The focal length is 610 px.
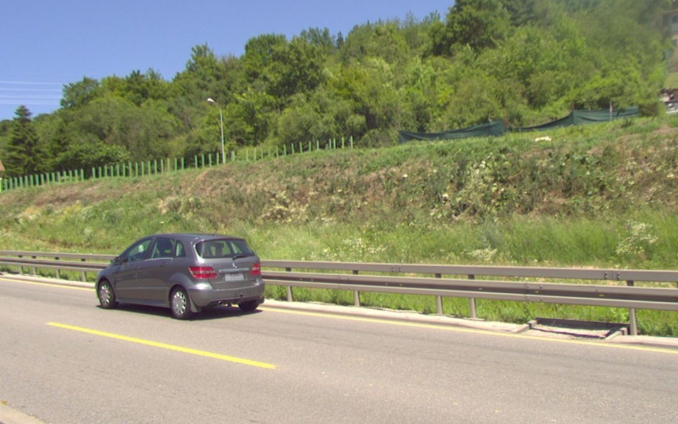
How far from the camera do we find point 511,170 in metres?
26.0

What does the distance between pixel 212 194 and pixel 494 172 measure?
59.8 ft

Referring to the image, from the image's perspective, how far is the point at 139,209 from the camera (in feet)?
127

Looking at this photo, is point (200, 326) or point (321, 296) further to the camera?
point (321, 296)

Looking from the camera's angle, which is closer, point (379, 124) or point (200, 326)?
point (200, 326)

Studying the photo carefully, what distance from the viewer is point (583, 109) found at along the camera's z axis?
4836 centimetres

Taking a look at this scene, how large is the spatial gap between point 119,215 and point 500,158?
78.2 feet

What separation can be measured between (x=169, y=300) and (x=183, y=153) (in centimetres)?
5019

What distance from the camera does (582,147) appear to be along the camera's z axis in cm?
2683

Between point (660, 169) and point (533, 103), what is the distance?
32.1 metres

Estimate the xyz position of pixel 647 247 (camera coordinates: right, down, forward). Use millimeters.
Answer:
(9528, 1061, 18578)

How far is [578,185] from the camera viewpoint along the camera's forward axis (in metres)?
23.8

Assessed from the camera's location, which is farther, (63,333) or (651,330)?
(63,333)

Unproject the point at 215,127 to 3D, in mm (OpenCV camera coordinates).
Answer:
(-12586, -8339, 62062)

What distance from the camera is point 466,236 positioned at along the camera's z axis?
71.9 ft

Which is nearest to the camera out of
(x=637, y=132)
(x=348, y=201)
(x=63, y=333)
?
(x=63, y=333)

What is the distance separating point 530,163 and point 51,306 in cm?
1958

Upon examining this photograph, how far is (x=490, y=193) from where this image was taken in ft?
82.4

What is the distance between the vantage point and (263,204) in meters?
33.1

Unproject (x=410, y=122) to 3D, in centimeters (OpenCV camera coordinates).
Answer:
(637, -770, 5398)

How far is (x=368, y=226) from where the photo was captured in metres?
27.2

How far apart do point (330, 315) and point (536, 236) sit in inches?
461

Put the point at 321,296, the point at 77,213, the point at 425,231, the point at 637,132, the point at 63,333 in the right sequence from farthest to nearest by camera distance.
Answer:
1. the point at 77,213
2. the point at 637,132
3. the point at 425,231
4. the point at 321,296
5. the point at 63,333
